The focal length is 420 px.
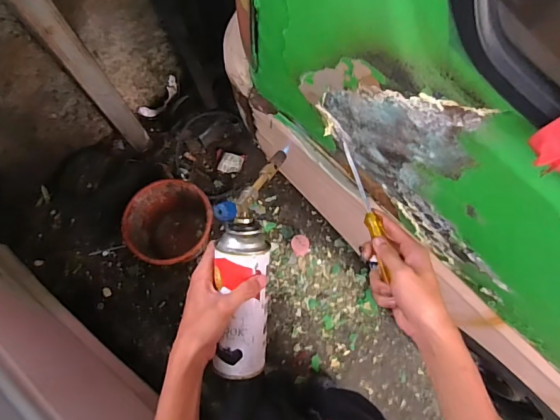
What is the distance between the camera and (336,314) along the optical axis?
1.403 metres

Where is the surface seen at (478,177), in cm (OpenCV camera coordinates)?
(20.4, -3.3, 43.3)

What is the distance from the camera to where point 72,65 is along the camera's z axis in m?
1.084

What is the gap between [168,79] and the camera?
153.9cm

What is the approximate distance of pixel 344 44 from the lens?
0.429 m

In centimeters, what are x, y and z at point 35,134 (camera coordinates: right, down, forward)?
(-73.1, -22.7, 126.0)

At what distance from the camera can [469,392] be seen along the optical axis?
425mm

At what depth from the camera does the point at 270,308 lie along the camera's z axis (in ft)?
4.702

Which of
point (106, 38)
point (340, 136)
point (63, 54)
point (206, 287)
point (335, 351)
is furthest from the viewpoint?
point (335, 351)

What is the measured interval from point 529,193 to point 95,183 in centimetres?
133.4

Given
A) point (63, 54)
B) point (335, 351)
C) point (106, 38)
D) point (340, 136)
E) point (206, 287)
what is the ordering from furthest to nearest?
point (335, 351)
point (106, 38)
point (63, 54)
point (340, 136)
point (206, 287)

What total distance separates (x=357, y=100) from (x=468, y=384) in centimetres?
32.5

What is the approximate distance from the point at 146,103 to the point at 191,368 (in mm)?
1298

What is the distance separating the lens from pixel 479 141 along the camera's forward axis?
0.395 m

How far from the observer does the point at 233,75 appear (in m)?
0.750

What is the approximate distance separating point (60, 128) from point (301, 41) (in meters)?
1.098

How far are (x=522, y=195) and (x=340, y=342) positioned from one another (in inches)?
42.29

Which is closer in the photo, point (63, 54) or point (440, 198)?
point (440, 198)

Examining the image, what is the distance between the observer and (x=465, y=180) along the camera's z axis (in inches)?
17.82

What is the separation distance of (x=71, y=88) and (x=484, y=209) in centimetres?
121.9

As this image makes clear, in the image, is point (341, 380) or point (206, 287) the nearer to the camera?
point (206, 287)

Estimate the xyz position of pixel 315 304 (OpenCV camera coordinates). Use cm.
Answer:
(11.9, 31.7, 141.2)

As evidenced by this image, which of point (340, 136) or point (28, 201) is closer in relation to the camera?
point (340, 136)
